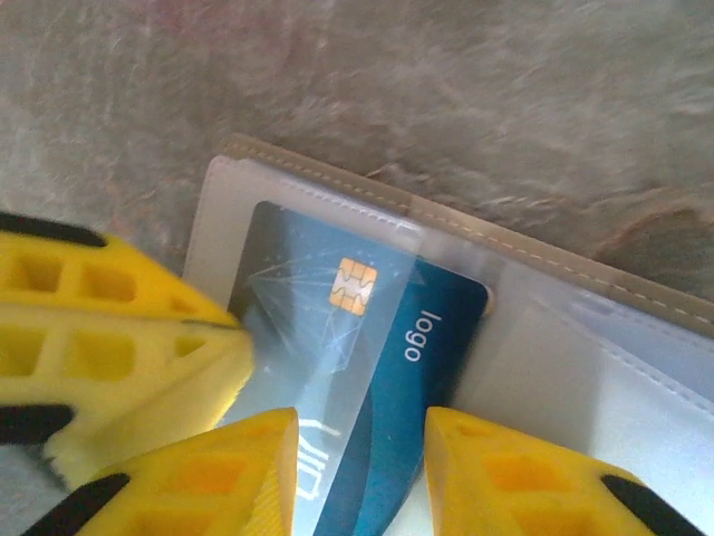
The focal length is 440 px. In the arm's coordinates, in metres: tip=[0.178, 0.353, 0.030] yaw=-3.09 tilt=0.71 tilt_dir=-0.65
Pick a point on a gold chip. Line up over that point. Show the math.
Gold chip: pixel (356, 285)
Going straight down, the gripper lands at: (371, 423)
Offset right in the picture ≈ -0.002 m
Offset up in the picture ≈ 0.030 m
Picture right, in the arm's axes = (cos(yaw), sin(yaw)) = (cos(-3.09), sin(-3.09)) = (-0.999, -0.052)
Picture up, in the arm's axes = (-sin(yaw), cos(yaw)) = (0.052, -0.999)
Move = offset right * picture right + offset up * picture up = -0.002 * (-0.999, -0.052) + 0.030 * (0.052, -0.999) = (0.004, -0.030) m
Goal = tip + move = (0.178, 0.353) + (0.004, -0.030) = (0.182, 0.323) m
Distance to move = sqrt(0.004^2 + (-0.030)^2) = 0.030 m
Lined up already (within 0.02 m)? 0.030 >= 0.02, so no
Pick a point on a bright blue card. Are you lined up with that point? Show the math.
Bright blue card: pixel (391, 335)
Going straight down, the gripper lands at: (371, 423)
Offset right in the picture ≈ 0.005 m
Offset up in the picture ≈ 0.020 m
Picture right, in the arm's axes = (cos(yaw), sin(yaw)) = (cos(-3.09), sin(-3.09)) = (-0.999, -0.052)
Picture up, in the arm's axes = (-sin(yaw), cos(yaw)) = (0.052, -0.999)
Move = offset right * picture right + offset up * picture up = 0.005 * (-0.999, -0.052) + 0.020 * (0.052, -0.999) = (-0.004, -0.020) m
Goal = tip + move = (0.178, 0.353) + (-0.004, -0.020) = (0.174, 0.333) m
Distance to move = sqrt((-0.004)^2 + (-0.020)^2) = 0.02040 m
Lined up (within 0.02 m)? 0.02040 >= 0.02, so no
